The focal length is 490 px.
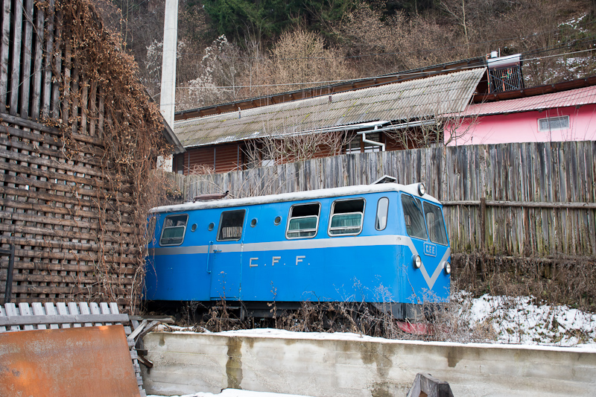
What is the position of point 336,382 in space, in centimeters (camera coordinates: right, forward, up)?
(45, 580, -217)

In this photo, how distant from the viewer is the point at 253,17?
3797 cm

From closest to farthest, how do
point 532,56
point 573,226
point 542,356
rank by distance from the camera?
point 542,356, point 573,226, point 532,56

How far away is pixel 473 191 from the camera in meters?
10.9

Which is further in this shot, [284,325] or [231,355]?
[284,325]

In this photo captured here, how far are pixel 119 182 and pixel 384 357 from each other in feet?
18.9

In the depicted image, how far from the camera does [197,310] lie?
33.6 feet

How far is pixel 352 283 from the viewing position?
8000mm

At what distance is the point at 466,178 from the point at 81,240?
316 inches

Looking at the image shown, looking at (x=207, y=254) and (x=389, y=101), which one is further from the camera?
(x=389, y=101)

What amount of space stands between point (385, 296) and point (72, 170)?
558 cm

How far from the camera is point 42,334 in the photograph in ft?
18.5

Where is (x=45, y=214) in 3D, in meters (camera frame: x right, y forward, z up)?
(-4.05, 7.89, -0.26)

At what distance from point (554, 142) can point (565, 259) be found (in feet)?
8.19

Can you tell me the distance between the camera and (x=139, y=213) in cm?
916

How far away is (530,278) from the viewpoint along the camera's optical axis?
965cm

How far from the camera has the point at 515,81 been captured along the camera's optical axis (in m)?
22.3

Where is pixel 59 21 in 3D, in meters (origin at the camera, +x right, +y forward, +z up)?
(-4.07, 8.42, 3.02)

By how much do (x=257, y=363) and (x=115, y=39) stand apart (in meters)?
6.32

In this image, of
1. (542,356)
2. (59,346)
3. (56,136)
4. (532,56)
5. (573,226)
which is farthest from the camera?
(532,56)

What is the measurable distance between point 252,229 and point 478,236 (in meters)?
4.93

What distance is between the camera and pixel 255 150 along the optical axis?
1831 cm

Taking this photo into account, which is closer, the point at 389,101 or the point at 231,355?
the point at 231,355
